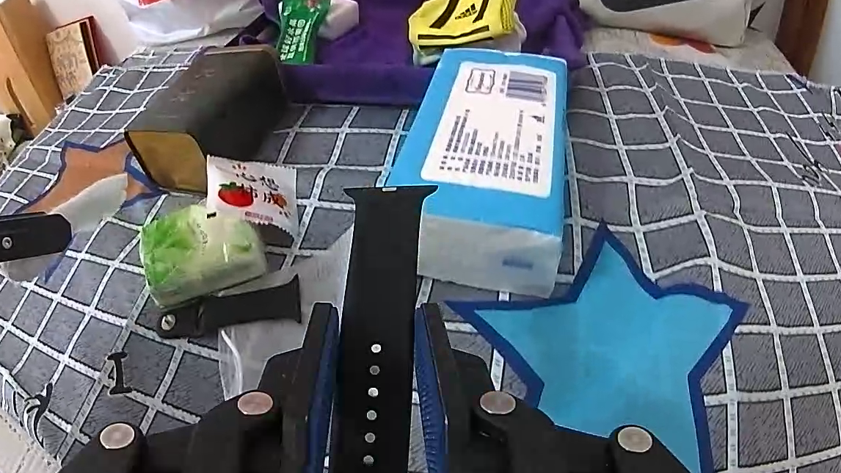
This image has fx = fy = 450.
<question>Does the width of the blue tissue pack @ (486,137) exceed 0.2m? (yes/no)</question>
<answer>No.</answer>
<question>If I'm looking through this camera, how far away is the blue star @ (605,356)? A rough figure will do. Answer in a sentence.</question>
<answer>The blue star @ (605,356) has a depth from the camera of 0.19m.</answer>
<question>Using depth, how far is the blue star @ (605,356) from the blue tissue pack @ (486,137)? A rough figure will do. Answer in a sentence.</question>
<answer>The segment joining the blue star @ (605,356) and the blue tissue pack @ (486,137) has a length of 0.13m.</answer>
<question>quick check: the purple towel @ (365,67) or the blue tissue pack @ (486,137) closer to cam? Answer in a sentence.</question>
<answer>When the purple towel @ (365,67) and the blue tissue pack @ (486,137) are compared by distance to the camera, the closer is the blue tissue pack.</answer>
